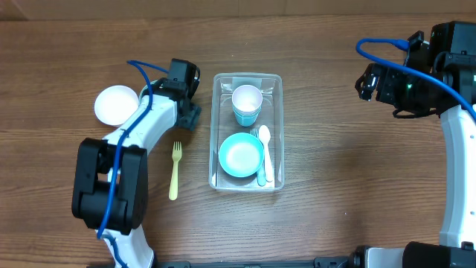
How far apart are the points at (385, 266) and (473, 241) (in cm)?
23.7
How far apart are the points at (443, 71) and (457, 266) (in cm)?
24.9
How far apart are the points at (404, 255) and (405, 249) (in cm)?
1.0
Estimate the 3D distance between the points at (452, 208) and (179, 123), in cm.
59.9
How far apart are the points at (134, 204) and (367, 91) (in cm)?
45.1
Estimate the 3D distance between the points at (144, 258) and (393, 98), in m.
0.552
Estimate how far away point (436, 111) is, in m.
0.479
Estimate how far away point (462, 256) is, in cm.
38.5
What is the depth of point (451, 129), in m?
0.447
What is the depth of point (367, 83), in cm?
62.2
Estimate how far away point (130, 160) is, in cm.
47.0
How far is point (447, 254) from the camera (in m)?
0.391
